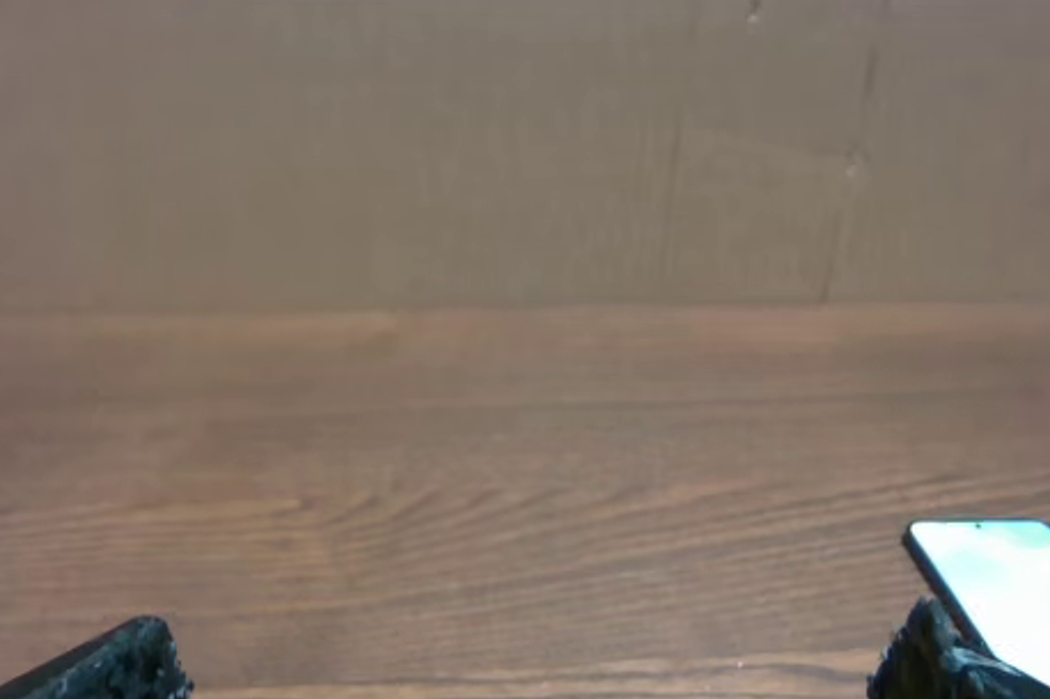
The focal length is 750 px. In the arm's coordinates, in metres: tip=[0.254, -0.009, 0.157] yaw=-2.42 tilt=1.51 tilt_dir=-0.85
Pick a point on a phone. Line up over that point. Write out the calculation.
Phone: pixel (1030, 601)
Spot straight below the gripper: below the picture
Gap right in the picture ≈ 0.221 m
Gap up in the picture ≈ 0.176 m
Picture right, in the arm's axes = (cos(yaw), sin(yaw)) = (cos(-2.42), sin(-2.42)) = (-0.751, -0.661)
Picture up, in the arm's axes = (-sin(yaw), cos(yaw)) = (0.661, -0.751)
Move = gap right × picture right + gap up × picture up = 0.221 × (-0.751, -0.661) + 0.176 × (0.661, -0.751) = (-0.050, -0.278) m
Target = tip + move = (0.254, -0.009) + (-0.050, -0.278) = (0.204, -0.287) m
Length of the move = √((-0.050)² + (-0.278)²) = 0.282 m
Already lined up (within 0.02 m)? 0.282 ≥ 0.02, so no
